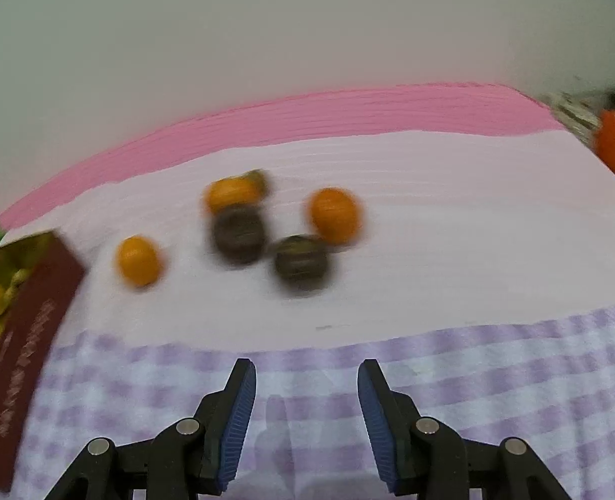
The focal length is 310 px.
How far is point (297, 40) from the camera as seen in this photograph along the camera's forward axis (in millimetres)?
373

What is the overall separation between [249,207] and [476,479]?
193mm

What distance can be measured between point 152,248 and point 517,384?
24.3 cm

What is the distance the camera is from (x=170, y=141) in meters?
0.401

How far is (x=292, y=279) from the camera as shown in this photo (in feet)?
0.568

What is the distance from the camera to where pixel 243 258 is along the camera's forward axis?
0.654ft

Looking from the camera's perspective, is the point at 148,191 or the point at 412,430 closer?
the point at 412,430

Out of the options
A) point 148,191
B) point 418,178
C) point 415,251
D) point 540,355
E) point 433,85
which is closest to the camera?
point 540,355

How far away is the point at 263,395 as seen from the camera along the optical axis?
0.140 m

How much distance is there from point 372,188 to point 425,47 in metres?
0.316

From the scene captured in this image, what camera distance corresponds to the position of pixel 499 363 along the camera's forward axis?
12.8cm

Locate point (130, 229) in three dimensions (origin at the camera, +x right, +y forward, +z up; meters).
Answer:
(-0.168, 0.262, 0.024)

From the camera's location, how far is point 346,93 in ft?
1.335

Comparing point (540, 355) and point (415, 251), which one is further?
point (415, 251)

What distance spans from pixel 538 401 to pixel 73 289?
34.5 cm

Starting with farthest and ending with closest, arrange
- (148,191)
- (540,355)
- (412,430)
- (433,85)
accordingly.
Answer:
(433,85) → (148,191) → (540,355) → (412,430)

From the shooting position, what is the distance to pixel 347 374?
0.463ft

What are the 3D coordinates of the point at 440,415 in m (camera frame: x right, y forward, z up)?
(0.062, 0.117, -0.074)

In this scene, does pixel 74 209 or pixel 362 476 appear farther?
pixel 74 209

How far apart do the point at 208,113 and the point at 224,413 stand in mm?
473

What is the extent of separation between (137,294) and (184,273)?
0.128 ft

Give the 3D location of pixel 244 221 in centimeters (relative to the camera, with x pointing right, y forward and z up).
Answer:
(-4.1, 20.0, 1.9)

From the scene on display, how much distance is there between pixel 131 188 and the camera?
1.067ft
